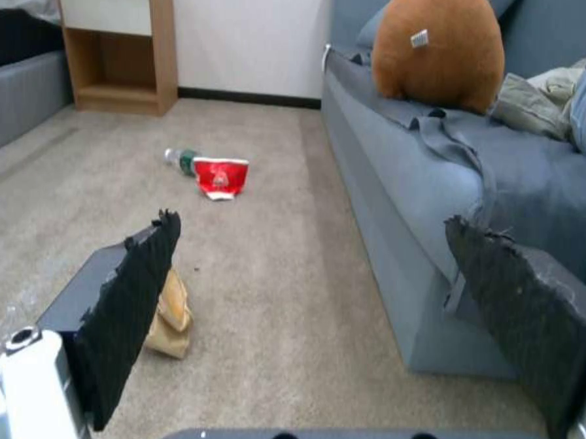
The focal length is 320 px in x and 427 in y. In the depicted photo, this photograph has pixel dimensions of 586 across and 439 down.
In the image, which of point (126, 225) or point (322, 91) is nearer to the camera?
point (126, 225)

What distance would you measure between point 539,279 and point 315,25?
1.841m

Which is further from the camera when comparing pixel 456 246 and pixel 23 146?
pixel 23 146

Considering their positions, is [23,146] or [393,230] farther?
[23,146]

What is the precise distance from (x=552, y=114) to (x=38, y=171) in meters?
1.362

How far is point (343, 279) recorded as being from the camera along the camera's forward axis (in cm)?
77.6

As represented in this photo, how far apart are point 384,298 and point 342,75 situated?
656mm

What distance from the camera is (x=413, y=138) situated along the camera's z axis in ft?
1.781

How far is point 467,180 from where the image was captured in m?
0.424

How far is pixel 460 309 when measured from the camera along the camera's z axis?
17.62 inches

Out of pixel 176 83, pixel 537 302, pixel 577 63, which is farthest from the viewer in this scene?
pixel 176 83

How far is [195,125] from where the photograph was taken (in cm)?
150.5

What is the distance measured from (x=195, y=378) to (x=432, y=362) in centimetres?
42.1

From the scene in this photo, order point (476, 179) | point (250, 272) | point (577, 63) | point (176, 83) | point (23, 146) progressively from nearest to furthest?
point (476, 179), point (250, 272), point (577, 63), point (23, 146), point (176, 83)

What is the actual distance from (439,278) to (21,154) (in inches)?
52.68

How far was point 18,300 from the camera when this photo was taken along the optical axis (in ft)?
2.047

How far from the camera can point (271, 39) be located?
175.5 centimetres

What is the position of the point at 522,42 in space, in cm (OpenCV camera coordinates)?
(82.8, -48.2, 116.6)

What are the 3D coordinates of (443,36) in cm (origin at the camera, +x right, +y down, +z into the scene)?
(29.0, -26.5, 62.0)

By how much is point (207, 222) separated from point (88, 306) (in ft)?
2.800

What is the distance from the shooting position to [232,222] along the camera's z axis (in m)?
0.911

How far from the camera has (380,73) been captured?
2.328ft

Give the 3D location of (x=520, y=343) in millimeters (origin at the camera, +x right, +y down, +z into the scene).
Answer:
(63, 26, 88)
